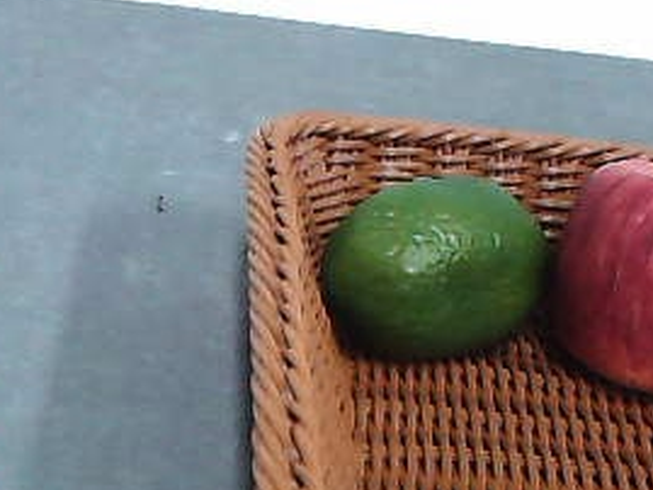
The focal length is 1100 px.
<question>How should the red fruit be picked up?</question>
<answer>Grip it gently around its sides so it doesn't get bruised.</answer>
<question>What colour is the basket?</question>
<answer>Orange-brown</answer>
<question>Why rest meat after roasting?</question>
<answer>Resting lets the juices settle so the meat stays moist when it is cut.</answer>
<question>Tell me the distance from the viewpoint to the green fruit seen at (433, 265). [centimeters] Round it. Write numbers in words.</question>
<answer>Thirty-four centimetres.</answer>
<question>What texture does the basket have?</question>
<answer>Woven wicker pattern</answer>
<question>Please tell me the depth of the spot at (202, 365) as seen from the camera. [centimeters] Round it. Write numbers in words.</question>
<answer>Thirty-six centimetres.</answer>
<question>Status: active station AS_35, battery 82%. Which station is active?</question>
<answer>The active station is AS_35.</answer>
